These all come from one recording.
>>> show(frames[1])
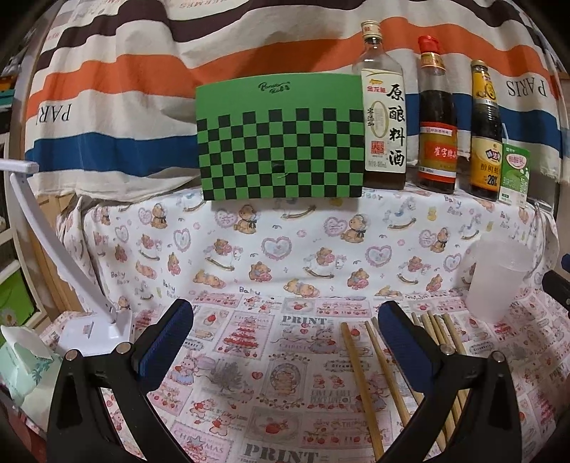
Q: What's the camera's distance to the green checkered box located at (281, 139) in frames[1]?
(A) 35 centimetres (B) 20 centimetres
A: B
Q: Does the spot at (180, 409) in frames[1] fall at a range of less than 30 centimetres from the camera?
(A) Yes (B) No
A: A
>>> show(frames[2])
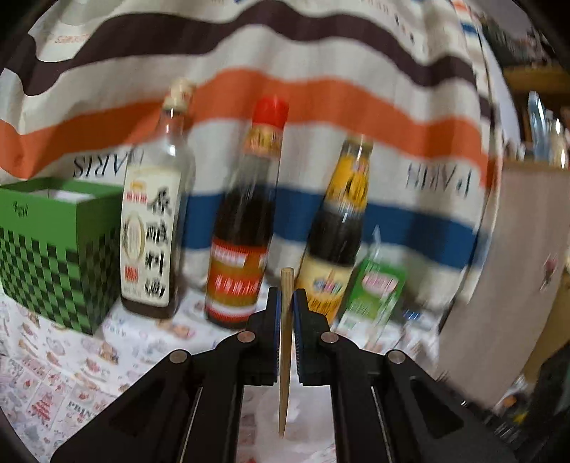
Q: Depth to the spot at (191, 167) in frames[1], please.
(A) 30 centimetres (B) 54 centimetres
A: A
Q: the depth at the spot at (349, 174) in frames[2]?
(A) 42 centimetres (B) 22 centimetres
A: B
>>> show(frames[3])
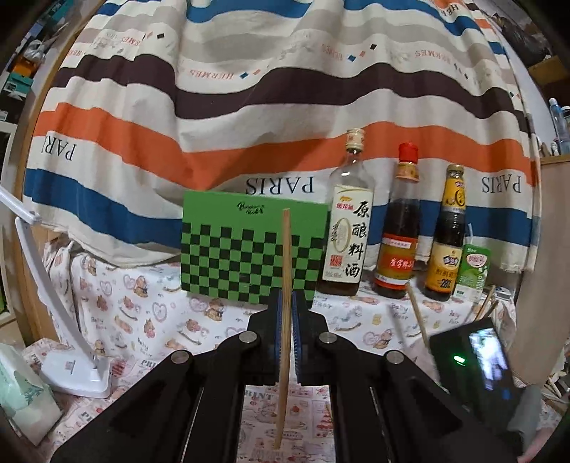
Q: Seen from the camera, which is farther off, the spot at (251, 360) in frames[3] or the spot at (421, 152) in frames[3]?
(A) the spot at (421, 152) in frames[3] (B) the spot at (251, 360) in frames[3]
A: A
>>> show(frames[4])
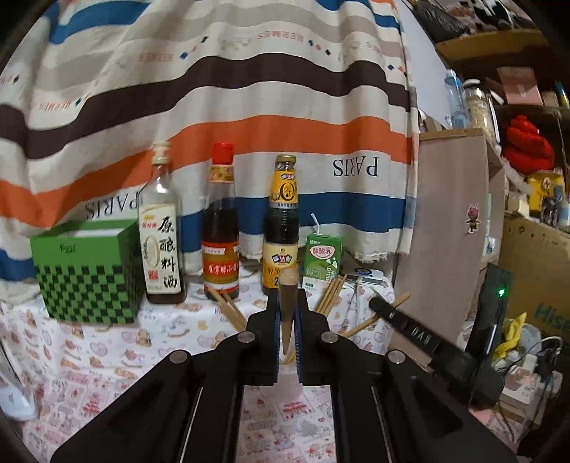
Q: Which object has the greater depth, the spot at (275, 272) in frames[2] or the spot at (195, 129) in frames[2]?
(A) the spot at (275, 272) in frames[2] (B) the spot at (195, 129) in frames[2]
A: A
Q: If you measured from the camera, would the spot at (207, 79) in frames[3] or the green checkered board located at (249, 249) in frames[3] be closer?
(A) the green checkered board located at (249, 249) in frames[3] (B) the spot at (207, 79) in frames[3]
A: A
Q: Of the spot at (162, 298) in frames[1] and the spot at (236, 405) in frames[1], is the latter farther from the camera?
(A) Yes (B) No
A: B
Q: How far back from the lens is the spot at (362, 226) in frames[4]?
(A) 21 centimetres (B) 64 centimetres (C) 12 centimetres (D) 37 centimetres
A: D
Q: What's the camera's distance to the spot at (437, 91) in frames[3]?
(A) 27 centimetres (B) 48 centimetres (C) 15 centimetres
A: A
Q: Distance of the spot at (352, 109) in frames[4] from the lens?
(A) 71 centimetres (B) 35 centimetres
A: B
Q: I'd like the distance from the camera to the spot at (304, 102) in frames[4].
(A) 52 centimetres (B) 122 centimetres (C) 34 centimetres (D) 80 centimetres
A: C
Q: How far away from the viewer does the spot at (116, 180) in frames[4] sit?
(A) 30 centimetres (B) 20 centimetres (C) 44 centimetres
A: A
